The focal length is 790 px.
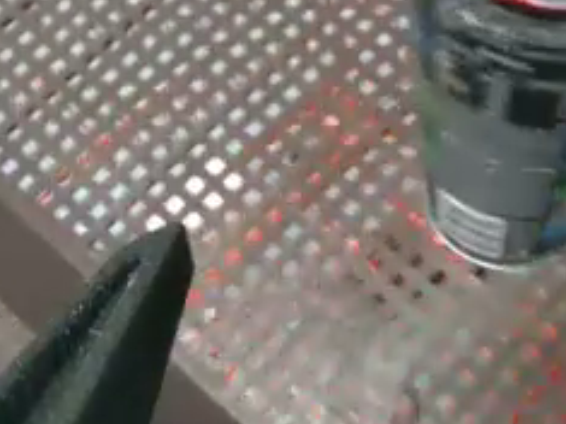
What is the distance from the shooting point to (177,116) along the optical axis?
0.326 metres

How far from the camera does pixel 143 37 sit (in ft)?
1.134

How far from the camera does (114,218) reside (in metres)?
0.313

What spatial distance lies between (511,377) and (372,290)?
5.7 cm

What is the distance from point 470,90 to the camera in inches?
7.57

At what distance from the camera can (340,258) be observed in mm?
284

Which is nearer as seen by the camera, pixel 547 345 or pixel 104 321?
pixel 104 321

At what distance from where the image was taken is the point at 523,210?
23.3 cm

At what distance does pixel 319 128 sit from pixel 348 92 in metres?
0.019

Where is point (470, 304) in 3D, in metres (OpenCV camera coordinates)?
(0.064, 0.031, 0.265)

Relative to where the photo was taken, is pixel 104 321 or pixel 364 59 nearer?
pixel 104 321

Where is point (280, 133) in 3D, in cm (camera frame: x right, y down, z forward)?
(0.1, -2.9, 31.2)

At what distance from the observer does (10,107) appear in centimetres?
34.1

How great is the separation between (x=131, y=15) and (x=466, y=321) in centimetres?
18.8

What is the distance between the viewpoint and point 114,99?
336 millimetres

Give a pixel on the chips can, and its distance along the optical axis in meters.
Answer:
(545,73), 0.176 meters

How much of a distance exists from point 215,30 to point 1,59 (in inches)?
3.39
